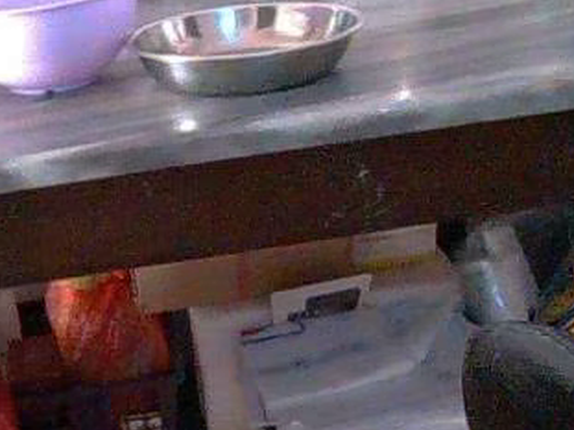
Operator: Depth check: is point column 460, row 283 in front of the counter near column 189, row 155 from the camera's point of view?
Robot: nope
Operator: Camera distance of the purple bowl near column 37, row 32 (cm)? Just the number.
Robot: 45.6
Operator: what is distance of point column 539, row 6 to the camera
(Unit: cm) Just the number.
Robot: 63.9
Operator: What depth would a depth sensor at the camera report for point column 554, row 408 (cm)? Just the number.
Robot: 8.6
